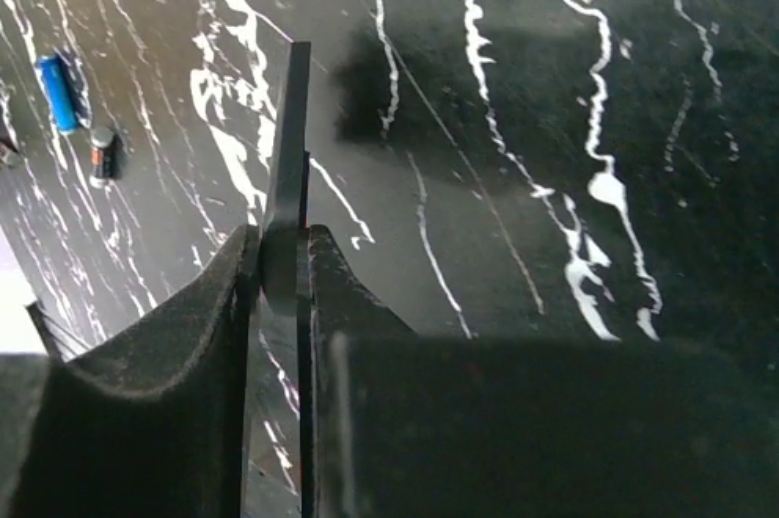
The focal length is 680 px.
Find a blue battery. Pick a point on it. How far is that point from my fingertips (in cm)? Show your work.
Where the fingertips would meet: pixel (279, 240), depth ≈ 14.9 cm
Blue battery: pixel (52, 65), depth ≈ 34.3 cm
Forward = object depth − fingertip depth = 34.3 − 14.9 = 19.4 cm
Right of the fingertips ≈ -12.5 cm
Down from the fingertips ≈ -6.5 cm
Distance = √(forward² + right² + down²) = √(19.4² + (-12.5)² + (-6.5)²) = 24.0 cm
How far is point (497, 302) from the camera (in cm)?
16.5
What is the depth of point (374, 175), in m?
0.18
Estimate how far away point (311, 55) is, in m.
0.18
